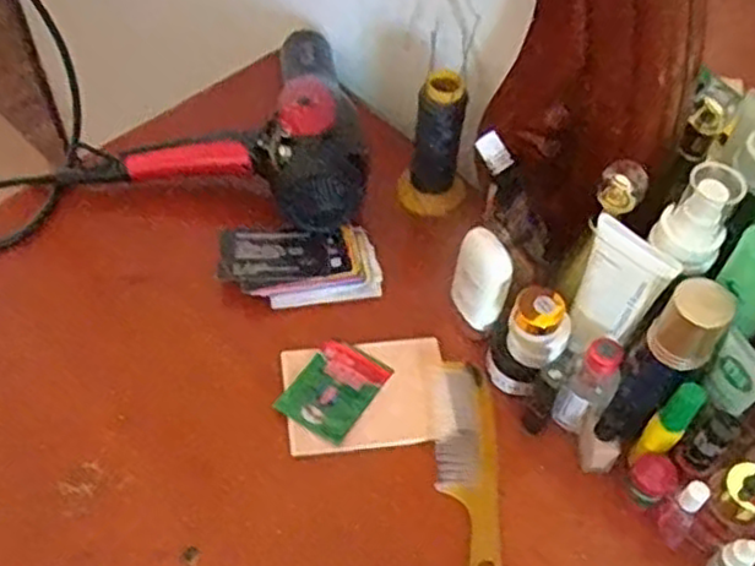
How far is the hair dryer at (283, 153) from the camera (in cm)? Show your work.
Opposite edges: (63, 181), (315, 30)
Actual size: about 25.2 cm
Apparent size = sqrt((315 - 63)^2 + (181 - 30)^2) = 294 px
Focal length: about 820 px
Distance = focal length * actual size / apparent size = 820 * 25.2 / 294 = 70.3 cm
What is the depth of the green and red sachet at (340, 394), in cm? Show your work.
Opposite edges: (361, 350), (303, 430)
Actual size: about 7.4 cm
Apparent size = sqrt((361 - 303)^2 + (430 - 350)^2) = 99 px
Distance = focal length * actual size / apparent size = 820 * 7.4 / 99 = 61.3 cm
